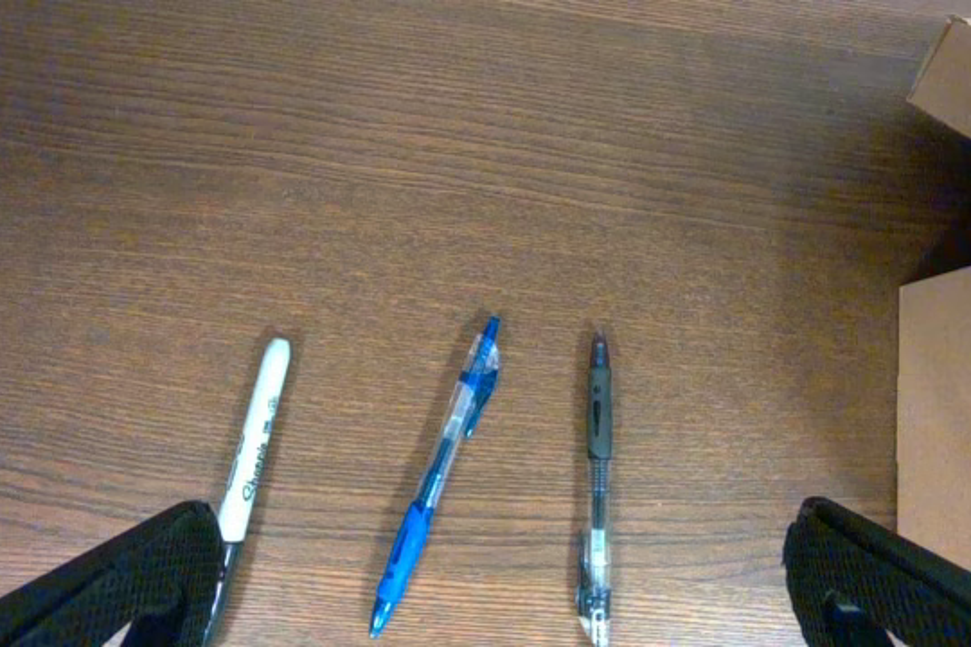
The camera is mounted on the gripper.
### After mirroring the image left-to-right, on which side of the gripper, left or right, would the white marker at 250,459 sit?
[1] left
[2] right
2

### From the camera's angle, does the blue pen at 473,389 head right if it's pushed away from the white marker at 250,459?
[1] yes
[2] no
1

